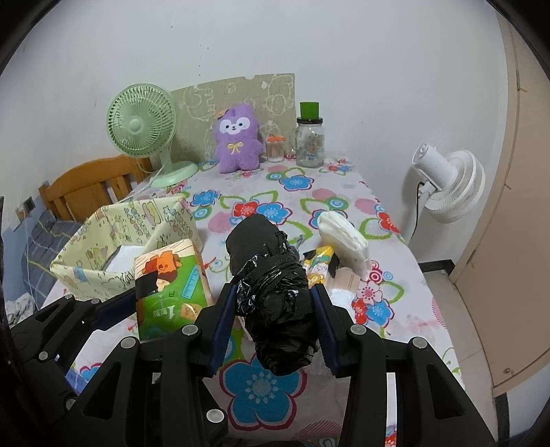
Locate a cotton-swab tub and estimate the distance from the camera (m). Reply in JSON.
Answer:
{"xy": [275, 147], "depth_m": 0.603}

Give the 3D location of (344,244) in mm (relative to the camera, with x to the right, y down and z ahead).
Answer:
(77, 9, 219)

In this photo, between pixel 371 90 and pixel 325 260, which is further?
pixel 371 90

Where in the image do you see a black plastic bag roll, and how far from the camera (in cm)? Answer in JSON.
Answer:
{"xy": [275, 285], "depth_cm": 11.0}

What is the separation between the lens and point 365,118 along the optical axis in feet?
1.96

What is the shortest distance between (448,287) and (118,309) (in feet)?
5.01

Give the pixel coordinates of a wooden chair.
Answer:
(89, 185)

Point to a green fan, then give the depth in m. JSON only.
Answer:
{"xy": [144, 127], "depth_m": 0.418}

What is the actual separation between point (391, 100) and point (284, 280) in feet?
2.52

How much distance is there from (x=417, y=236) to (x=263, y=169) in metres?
0.86

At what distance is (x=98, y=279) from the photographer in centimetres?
16.8

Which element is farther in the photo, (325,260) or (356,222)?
(356,222)

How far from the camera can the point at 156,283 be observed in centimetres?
12.9

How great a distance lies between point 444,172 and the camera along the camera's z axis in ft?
1.65

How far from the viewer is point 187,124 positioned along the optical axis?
2.048 feet

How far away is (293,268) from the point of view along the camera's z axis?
4.65 inches

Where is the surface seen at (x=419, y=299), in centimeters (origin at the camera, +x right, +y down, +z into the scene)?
(19.7, 8.6, 22.6)

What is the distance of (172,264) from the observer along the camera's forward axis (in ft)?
0.46

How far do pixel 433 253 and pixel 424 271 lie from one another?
171 millimetres

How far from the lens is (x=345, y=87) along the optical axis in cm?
53.8

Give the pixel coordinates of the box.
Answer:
(102, 271)

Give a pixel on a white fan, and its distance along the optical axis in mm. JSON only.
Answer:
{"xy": [450, 179], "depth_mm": 500}
